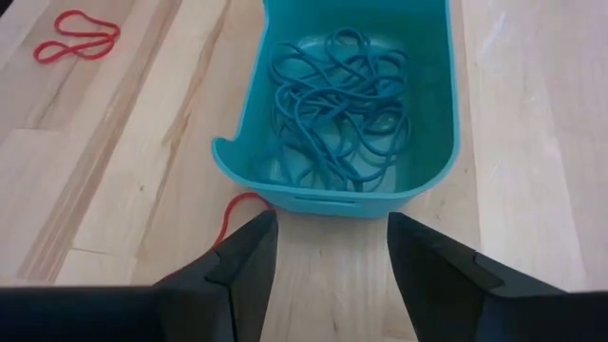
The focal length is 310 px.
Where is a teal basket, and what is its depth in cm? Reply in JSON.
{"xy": [406, 24], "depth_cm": 19.8}
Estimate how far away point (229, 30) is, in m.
0.251
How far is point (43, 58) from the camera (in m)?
0.263
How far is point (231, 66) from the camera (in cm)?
23.3
